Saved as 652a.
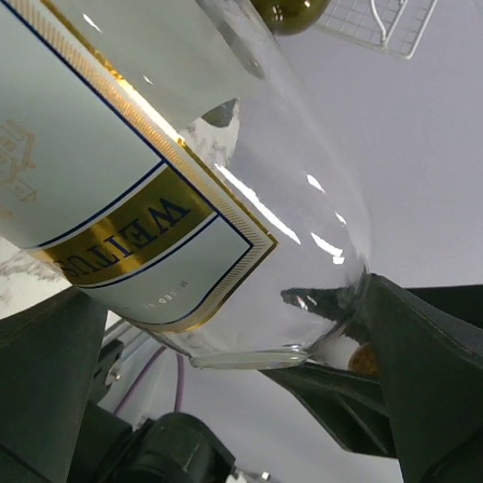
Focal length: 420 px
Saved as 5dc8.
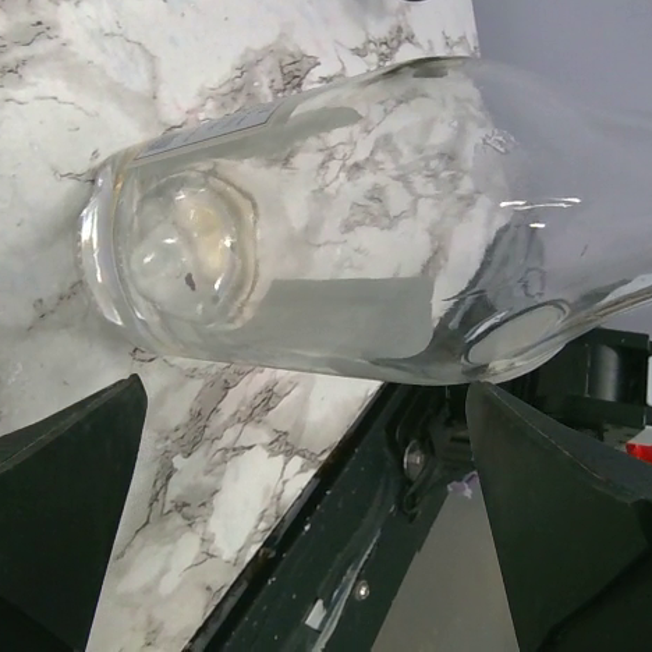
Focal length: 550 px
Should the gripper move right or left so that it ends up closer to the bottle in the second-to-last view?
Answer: Left.
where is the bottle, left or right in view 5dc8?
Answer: Right.
